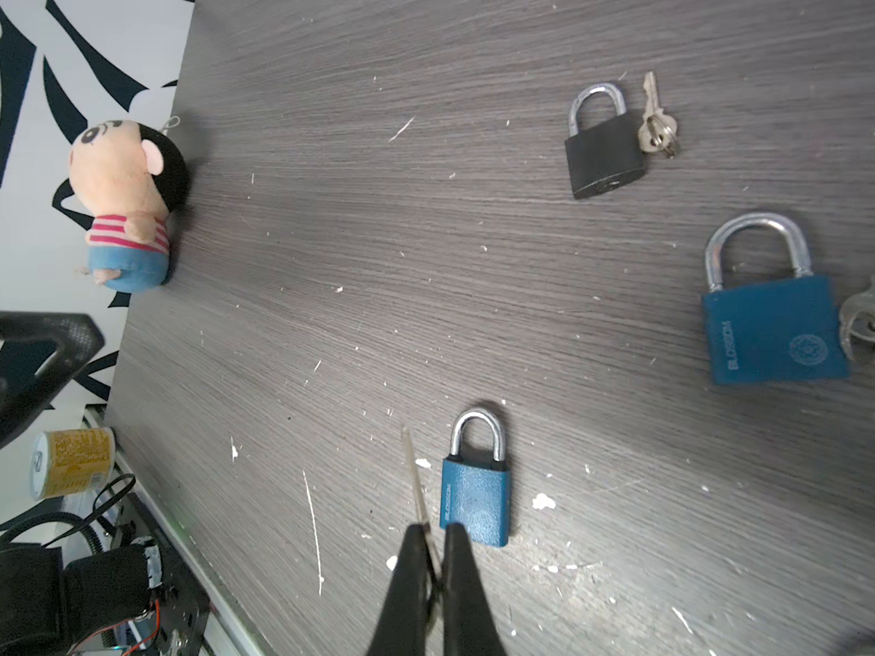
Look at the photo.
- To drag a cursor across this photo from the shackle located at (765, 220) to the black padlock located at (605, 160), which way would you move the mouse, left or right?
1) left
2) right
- 1
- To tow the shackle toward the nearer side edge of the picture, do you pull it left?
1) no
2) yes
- 1
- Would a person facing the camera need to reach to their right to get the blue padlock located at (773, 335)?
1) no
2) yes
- 1
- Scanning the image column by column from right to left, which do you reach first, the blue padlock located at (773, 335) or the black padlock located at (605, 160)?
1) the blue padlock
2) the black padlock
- 1
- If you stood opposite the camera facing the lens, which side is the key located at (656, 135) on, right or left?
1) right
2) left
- 2
